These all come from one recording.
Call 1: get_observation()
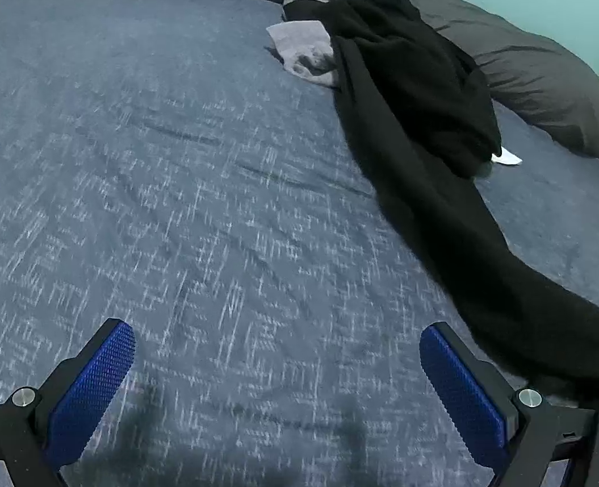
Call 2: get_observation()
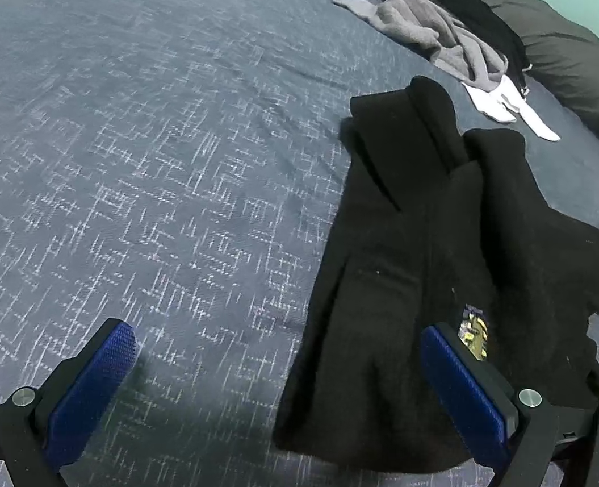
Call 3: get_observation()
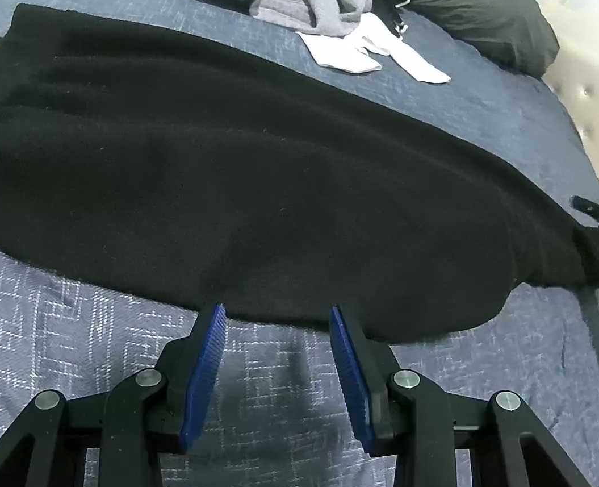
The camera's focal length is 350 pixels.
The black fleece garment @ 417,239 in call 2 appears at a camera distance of 7.4 inches.
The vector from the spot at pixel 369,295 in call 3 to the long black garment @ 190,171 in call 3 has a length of 4.4 inches.
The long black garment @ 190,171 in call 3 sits 6.1 inches from the camera.
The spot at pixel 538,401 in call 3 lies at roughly 10.3 inches from the camera.
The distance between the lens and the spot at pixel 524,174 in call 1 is 21.2 inches.
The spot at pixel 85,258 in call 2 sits 6.1 inches from the camera.
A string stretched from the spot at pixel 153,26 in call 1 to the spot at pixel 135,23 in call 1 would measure 1.2 inches.
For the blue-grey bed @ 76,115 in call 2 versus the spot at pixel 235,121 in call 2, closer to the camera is the blue-grey bed @ 76,115 in call 2.
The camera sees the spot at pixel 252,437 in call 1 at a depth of 6.4 inches.
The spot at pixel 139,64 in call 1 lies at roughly 13.7 inches from the camera.
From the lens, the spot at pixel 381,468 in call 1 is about 6.8 inches away.
